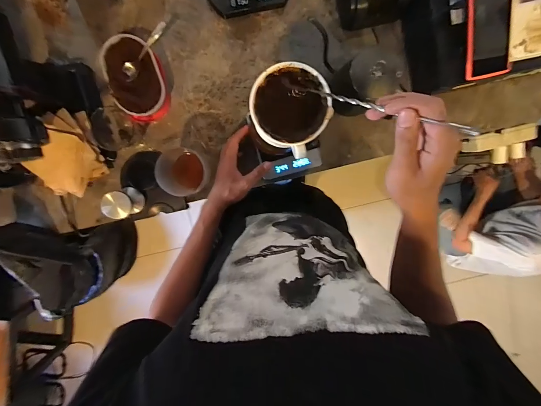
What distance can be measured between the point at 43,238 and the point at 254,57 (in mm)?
587

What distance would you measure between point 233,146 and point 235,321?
35.9cm

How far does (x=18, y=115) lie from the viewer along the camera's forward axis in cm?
38.9

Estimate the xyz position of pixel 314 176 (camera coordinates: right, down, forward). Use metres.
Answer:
(0.234, -0.140, 1.442)

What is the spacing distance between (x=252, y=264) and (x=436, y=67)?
1.668ft

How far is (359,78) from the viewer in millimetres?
462

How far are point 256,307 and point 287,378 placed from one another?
0.159 metres

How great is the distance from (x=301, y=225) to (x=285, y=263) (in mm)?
120

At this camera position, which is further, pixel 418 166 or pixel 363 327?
pixel 418 166

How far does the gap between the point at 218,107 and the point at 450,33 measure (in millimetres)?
461

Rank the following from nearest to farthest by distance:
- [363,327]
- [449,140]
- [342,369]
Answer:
[363,327] → [449,140] → [342,369]

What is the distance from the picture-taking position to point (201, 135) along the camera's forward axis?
23.05 inches

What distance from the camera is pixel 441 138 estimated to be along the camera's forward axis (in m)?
0.263

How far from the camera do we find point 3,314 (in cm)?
142.0

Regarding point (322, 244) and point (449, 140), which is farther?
point (322, 244)

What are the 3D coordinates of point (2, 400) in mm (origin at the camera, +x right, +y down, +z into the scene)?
(-1065, 785, 1076)

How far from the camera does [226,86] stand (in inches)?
22.89

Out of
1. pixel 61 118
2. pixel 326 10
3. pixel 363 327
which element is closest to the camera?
pixel 363 327

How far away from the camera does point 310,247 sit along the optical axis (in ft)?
1.236

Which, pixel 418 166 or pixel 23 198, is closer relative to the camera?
pixel 418 166

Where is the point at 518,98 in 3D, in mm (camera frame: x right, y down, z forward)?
(549, -231, 599)

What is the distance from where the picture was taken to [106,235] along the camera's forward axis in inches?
51.39

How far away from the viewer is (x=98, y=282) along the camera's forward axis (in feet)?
3.815
